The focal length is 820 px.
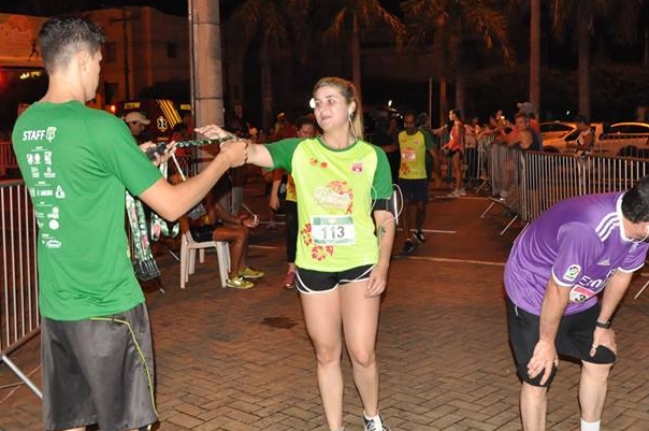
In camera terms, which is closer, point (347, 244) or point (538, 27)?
point (347, 244)

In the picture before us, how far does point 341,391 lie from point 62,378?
171 centimetres

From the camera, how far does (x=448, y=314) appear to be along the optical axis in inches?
321

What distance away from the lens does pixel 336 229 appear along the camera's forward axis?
447 cm

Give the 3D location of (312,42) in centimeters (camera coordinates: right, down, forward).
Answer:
(-62, -892, 4245)

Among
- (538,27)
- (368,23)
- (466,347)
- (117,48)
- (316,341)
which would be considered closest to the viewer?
(316,341)

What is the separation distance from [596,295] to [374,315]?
123 cm

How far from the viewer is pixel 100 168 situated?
3.27 meters

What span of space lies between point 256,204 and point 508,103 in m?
30.6

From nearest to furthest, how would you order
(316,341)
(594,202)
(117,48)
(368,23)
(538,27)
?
(594,202)
(316,341)
(538,27)
(368,23)
(117,48)

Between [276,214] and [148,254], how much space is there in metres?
11.2

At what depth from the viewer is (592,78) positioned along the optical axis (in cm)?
4529

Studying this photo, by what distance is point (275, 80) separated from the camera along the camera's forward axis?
177ft

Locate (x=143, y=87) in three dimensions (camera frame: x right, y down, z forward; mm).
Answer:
(-10961, -7779, 50917)

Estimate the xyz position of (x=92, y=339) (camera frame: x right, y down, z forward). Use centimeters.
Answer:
(-93, 50, 338)

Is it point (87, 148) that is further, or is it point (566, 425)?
point (566, 425)

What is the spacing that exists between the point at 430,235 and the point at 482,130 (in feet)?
47.1

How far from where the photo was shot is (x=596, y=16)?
31254 millimetres

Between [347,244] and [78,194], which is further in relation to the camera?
[347,244]

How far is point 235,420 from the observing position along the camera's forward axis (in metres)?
5.46

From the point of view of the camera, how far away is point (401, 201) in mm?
10236

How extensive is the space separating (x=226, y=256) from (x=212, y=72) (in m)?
2.73

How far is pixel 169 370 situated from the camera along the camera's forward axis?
21.7 ft
